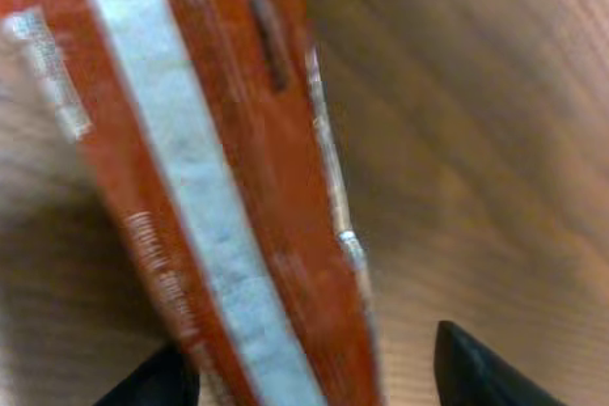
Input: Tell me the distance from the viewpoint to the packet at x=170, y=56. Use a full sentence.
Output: From where the picture was taken, the packet at x=170, y=56 is about 66 millimeters away.
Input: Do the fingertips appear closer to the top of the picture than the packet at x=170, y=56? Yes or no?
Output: No.
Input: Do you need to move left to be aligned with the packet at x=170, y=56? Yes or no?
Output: yes
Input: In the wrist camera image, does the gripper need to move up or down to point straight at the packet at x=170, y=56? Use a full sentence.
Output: Going by the hand-eye camera, the hand must shift toward the packet at x=170, y=56 up.
